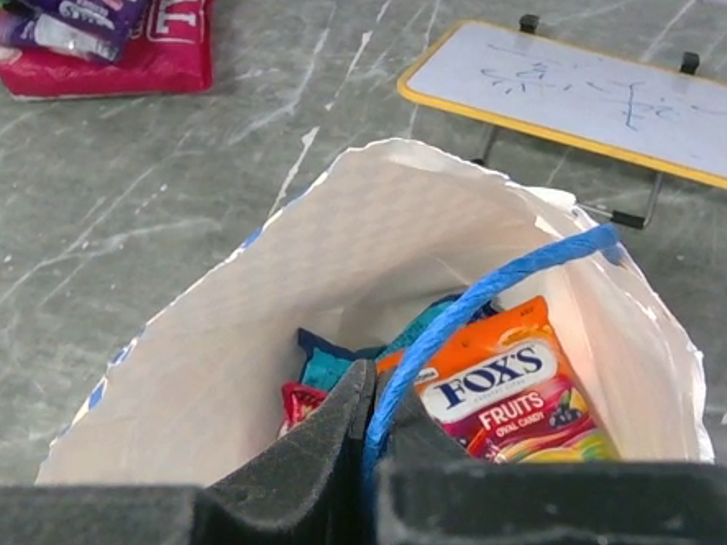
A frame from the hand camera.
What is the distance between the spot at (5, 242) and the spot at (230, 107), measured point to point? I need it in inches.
around 9.0 inches
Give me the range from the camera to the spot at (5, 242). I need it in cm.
around 57.6 centimetres
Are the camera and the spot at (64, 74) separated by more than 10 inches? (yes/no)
yes
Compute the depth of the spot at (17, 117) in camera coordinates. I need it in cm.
around 62.4 centimetres
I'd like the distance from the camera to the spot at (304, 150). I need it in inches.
around 22.9 inches
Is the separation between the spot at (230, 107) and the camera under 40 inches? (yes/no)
yes
